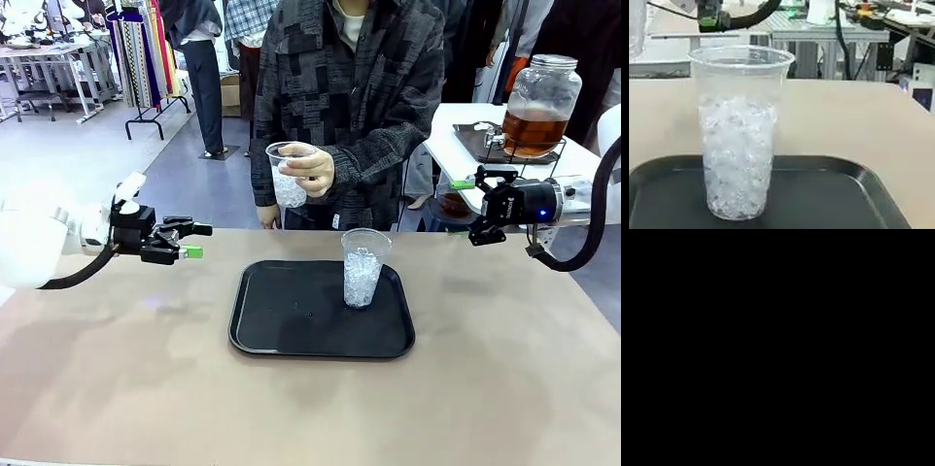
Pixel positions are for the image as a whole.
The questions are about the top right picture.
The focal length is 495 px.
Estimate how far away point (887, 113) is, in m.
0.724
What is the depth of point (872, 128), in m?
0.671
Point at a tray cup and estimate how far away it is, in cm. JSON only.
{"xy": [740, 138], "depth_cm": 41.3}
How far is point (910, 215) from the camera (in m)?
0.463
